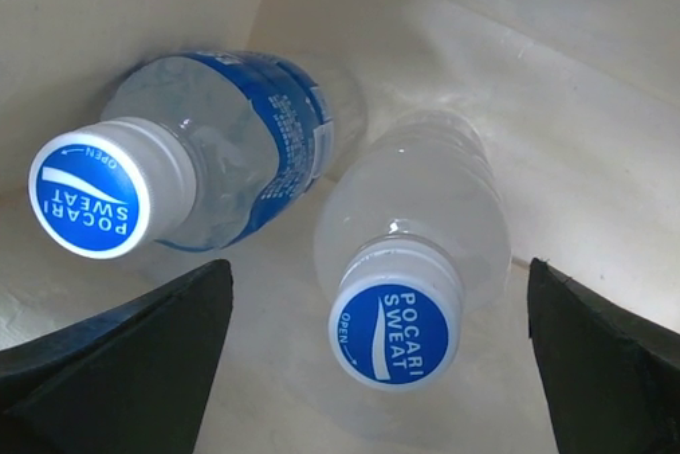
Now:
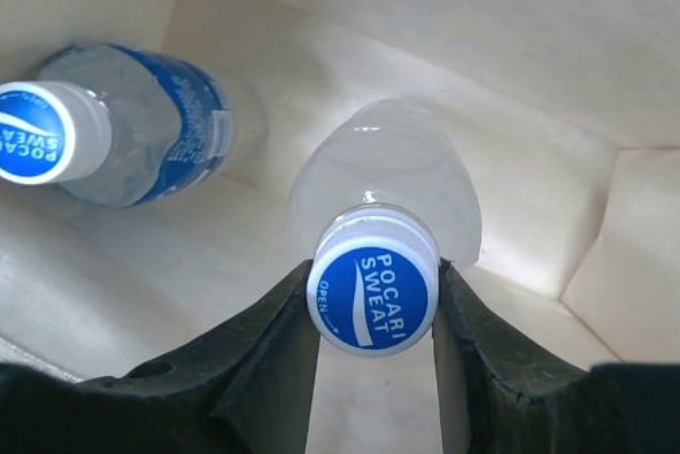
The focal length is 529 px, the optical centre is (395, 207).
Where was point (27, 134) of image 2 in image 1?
[92, 200]
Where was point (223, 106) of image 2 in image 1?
[325, 118]
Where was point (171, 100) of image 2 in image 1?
[268, 130]
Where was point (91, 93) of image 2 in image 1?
[171, 131]
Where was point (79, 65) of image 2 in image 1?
[160, 87]
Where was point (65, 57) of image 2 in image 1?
[143, 74]
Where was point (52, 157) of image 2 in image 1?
[123, 230]
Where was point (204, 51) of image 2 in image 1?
[300, 30]
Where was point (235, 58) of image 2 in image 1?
[334, 39]
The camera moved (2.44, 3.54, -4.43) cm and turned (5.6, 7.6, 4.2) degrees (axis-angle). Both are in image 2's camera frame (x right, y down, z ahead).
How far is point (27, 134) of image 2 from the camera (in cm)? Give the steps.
Same point in image 1: (92, 200)
Lens distortion: small
Corrected for the turn = (92, 200) rotated by (-5.6, -7.6, -4.2) degrees = (-9, 281)
Disparity in y = 281 - 134 = 147 px
Pixels from centre = 281 - 207 = 74 px
Depth = (focal length * move down - pixels from centre * move ahead) / disparity = (529 * 3.54 - 74 * (-4.43)) / 147 = (1872.66 - (-327.82)) / 147 = 2200.48 / 147 = 15.0 cm
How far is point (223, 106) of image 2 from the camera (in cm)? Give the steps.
Same point in image 1: (325, 118)
Lens distortion: small
Corrected for the turn = (325, 118) rotated by (-5.6, -7.6, -4.2) degrees = (249, 177)
Disparity in y = 177 - 106 = 71 px
Pixels from centre = 177 - 207 = -30 px
Depth = (focal length * move down - pixels from centre * move ahead) / disparity = (529 * 3.54 - (-30) * (-4.43)) / 71 = (1872.66 - 132.9) / 71 = 1739.76 / 71 = 24.5 cm
